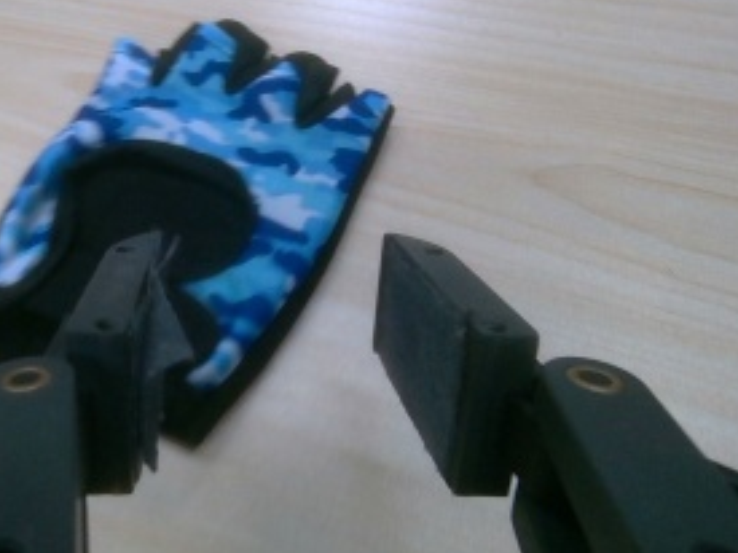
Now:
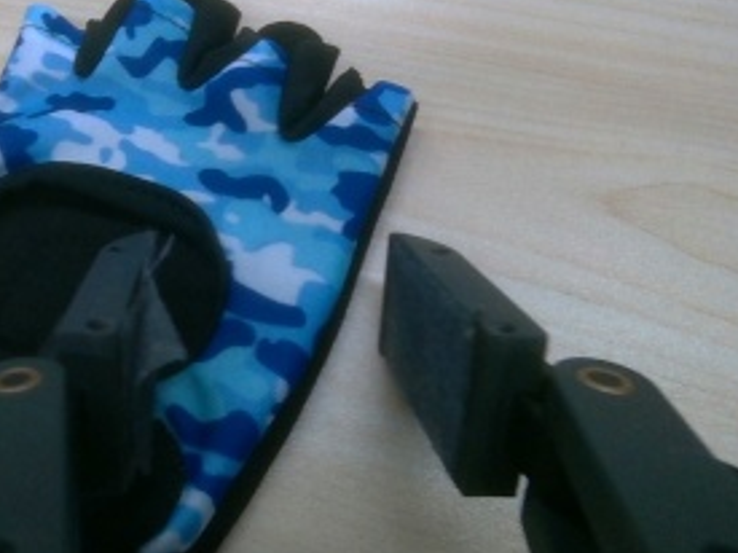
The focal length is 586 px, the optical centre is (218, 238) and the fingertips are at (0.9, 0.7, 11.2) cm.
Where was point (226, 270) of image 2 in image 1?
[253, 209]
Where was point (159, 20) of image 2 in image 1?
[211, 47]
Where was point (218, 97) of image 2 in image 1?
[251, 99]
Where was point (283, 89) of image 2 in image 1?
[297, 95]
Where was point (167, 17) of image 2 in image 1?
[217, 46]
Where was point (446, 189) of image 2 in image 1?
[415, 166]
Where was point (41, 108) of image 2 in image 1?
[126, 106]
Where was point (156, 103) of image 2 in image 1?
[207, 104]
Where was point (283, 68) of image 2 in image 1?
[298, 80]
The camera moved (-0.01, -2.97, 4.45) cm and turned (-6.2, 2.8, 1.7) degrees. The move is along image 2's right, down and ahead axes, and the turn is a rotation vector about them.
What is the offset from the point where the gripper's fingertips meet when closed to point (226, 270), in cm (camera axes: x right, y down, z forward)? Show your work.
Same point in image 1: (253, 209)
Lens distortion: small
Without the rotation = (253, 209) rotated by (6.2, -2.8, -1.7) degrees = (223, 144)
Parallax in y = 144 − 270 = -126 px
Pixels from centre = 144 − 238 = -94 px
Depth = (focal length × move down − pixels from centre × move ahead) ÷ parallax = (586 × (-2.97) − (-94) × 4.45) ÷ (-126) = (-1740.42 − (-418.3)) ÷ (-126) = -1322.12 ÷ (-126) = 10.5 cm
Right of the camera = (x − centre x) × depth ÷ focal length = (226 − 218) × 10.5 ÷ 586 = 0.1 cm
Down from the camera = (y − centre y) × depth ÷ focal length = (270 − 238) × 10.5 ÷ 586 = 0.6 cm
Offset = (right, down, depth) − fingertips = (0.1, 0.6, 10.5) − (0.9, 0.7, 11.2) = (-0.8, -0.1, -0.7) cm
Between the fingers? yes
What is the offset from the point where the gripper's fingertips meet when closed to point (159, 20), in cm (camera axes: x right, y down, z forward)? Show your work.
Same point in image 1: (211, 47)
Lens distortion: small
Without the rotation = (211, 47) rotated by (6.2, -2.8, -1.7) degrees = (174, -26)
Parallax in y = -26 − 20 = -46 px
Pixels from centre = -26 − 238 = -264 px
Depth = (focal length × move down − pixels from centre × move ahead) ÷ parallax = (586 × (-2.97) − (-264) × 4.45) ÷ (-46) = (-1740.42 − (-1174.8)) ÷ (-46) = -565.62 ÷ (-46) = 12.3 cm
Right of the camera = (x − centre x) × depth ÷ focal length = (159 − 218) × 12.3 ÷ 586 = -1.2 cm
Down from the camera = (y − centre y) × depth ÷ focal length = (20 − 238) × 12.3 ÷ 586 = -4.6 cm
Offset = (right, down, depth) − fingertips = (-1.2, -4.6, 12.3) − (0.9, 0.7, 11.2) = (-2.1, -5.3, 1.1) cm
Between the fingers? no
